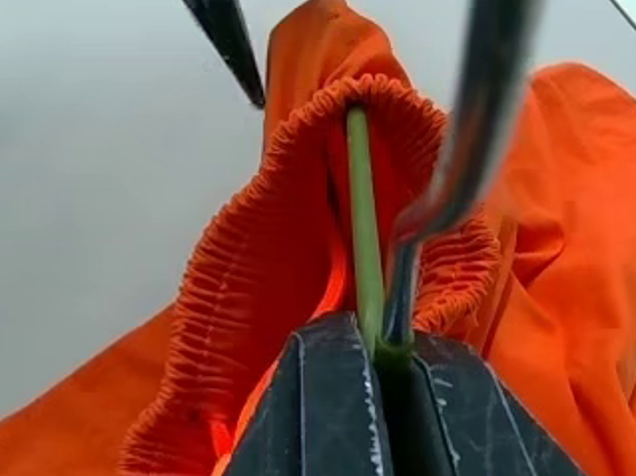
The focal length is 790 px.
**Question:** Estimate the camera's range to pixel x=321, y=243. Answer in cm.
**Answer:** 13.1 centimeters

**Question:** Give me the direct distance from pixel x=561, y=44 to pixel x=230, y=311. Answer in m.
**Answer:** 0.379 meters

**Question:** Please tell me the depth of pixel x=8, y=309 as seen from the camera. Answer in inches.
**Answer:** 11.9 inches

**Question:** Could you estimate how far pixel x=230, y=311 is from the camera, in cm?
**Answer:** 13.0 centimeters

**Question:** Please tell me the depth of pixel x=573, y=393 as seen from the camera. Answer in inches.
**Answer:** 9.7 inches

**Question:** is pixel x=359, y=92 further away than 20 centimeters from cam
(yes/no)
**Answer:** No

